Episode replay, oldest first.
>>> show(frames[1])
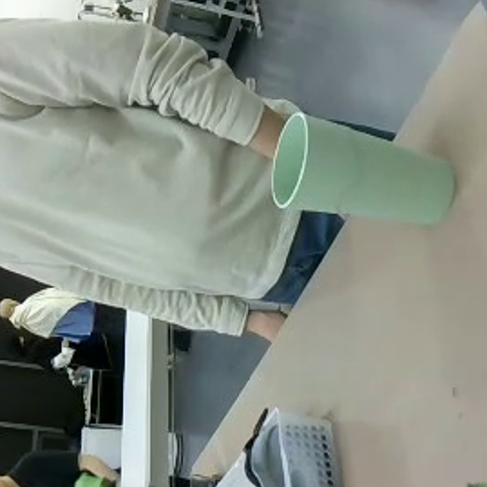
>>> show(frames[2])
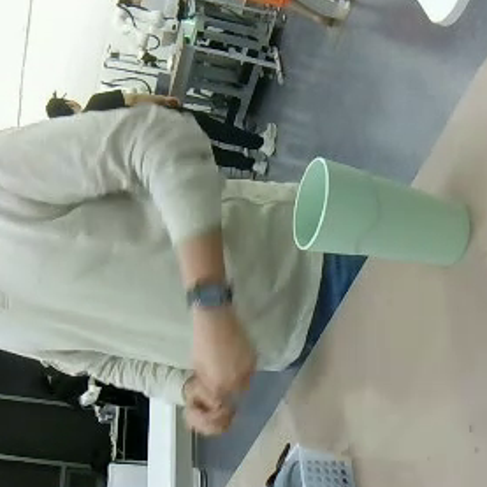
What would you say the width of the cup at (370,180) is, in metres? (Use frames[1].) roughly 0.074m
